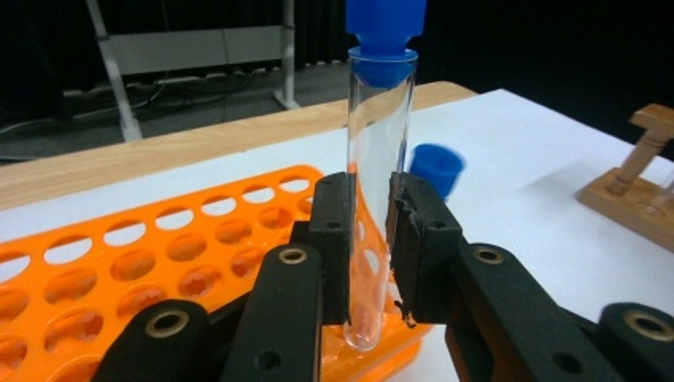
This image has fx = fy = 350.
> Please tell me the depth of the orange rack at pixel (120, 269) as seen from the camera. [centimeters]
14.9cm
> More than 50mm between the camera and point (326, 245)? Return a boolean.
true
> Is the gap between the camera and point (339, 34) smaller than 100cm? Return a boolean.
false
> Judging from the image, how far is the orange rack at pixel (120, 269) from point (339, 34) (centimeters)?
237.2cm
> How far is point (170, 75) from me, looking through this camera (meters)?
1.886m
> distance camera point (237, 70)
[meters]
2.055m
